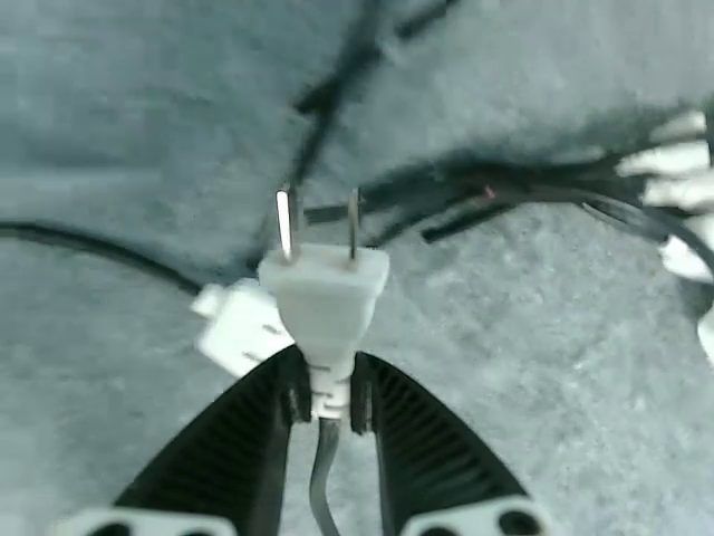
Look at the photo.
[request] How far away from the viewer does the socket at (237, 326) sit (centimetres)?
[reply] Depth: 16.8 centimeters.
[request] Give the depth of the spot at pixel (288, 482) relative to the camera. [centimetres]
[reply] Maybe 19.8 centimeters.
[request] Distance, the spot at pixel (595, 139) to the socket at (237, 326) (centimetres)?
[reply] It's about 15.4 centimeters.
